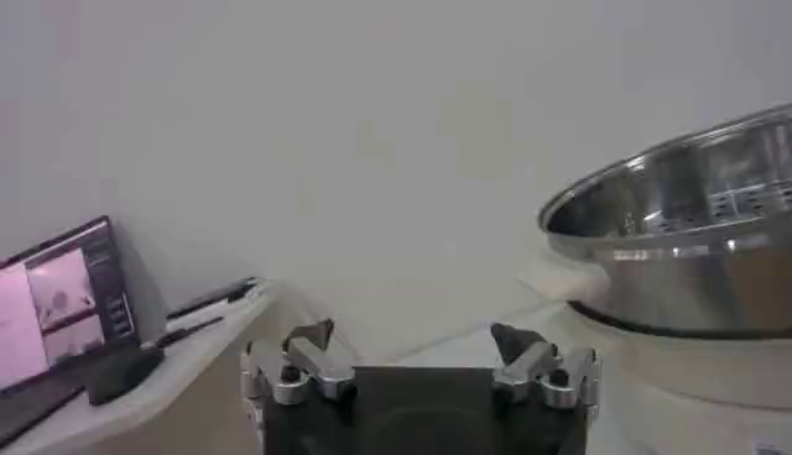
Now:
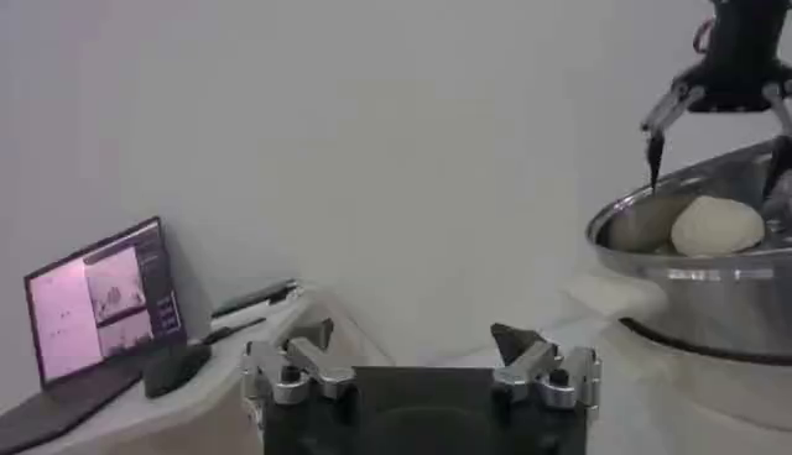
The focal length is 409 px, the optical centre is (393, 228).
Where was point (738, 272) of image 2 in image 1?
[676, 250]
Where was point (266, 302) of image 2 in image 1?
[224, 301]
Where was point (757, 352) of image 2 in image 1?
[695, 328]
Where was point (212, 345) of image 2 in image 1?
[165, 348]
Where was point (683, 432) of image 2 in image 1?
[633, 410]
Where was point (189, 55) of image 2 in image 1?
[135, 43]
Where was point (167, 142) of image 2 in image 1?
[114, 137]
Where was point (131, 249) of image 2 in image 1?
[78, 250]
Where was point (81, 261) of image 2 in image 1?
[21, 265]
